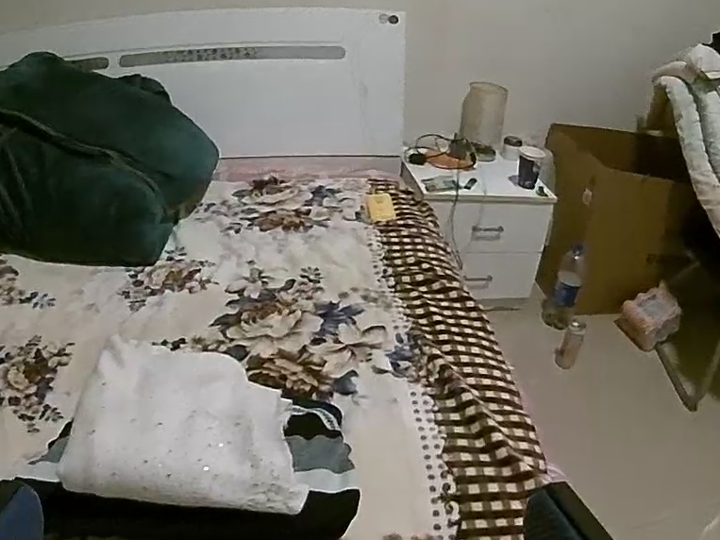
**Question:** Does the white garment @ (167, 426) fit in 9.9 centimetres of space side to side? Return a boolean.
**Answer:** False

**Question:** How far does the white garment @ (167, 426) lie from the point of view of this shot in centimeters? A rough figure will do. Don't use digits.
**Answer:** Sixty-four centimetres.

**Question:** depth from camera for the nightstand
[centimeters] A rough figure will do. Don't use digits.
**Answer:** One hundred sixty-one centimetres.

